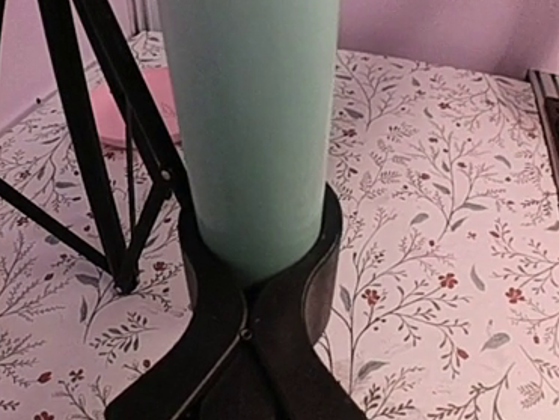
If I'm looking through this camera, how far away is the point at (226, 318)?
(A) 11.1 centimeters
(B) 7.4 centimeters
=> A
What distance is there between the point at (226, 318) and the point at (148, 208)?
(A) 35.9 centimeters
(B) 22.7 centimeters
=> B
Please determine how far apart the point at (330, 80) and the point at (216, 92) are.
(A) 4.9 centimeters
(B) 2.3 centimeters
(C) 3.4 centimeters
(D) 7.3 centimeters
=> B
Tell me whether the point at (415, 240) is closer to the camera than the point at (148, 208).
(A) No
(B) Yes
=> A
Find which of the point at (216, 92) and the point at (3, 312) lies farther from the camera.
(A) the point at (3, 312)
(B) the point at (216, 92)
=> A
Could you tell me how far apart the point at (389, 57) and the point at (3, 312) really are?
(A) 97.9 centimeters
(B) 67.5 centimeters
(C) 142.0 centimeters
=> B
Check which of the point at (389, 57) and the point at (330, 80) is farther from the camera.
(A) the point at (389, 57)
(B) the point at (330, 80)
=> A
